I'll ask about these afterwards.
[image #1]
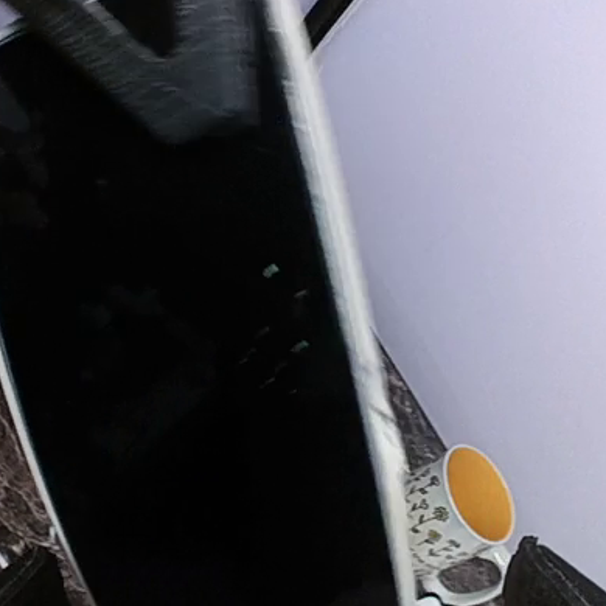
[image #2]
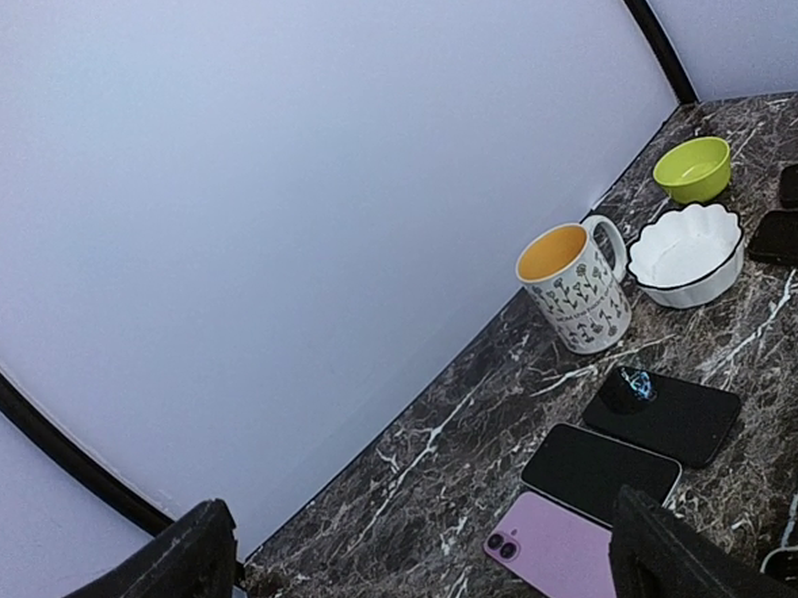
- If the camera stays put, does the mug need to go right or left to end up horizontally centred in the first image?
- Left.
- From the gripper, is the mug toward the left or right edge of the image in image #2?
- Right.
